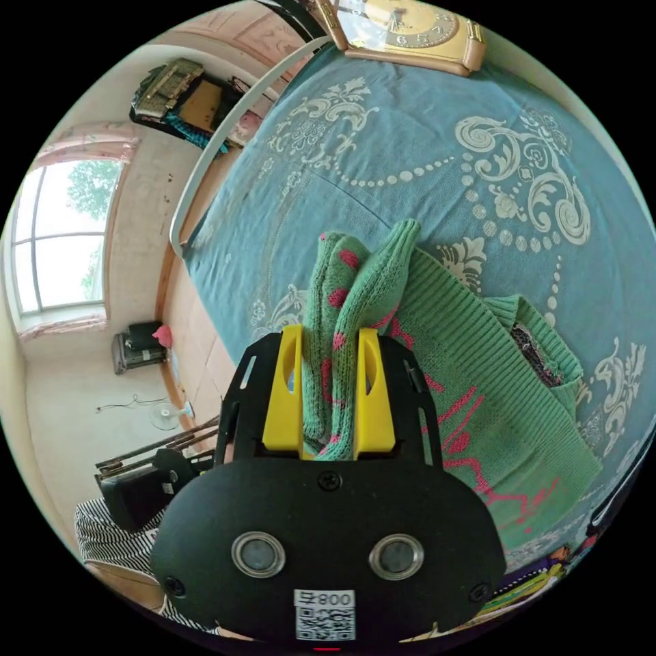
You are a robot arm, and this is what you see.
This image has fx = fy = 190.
Depth estimate for the spot at (284,253), please. Measure in cm. Round it.
39 cm.
Depth estimate for the spot at (225,254), please. Measure in cm. Round it.
50 cm.
Depth estimate for the spot at (177,248), please. Measure in cm. Round it.
53 cm.
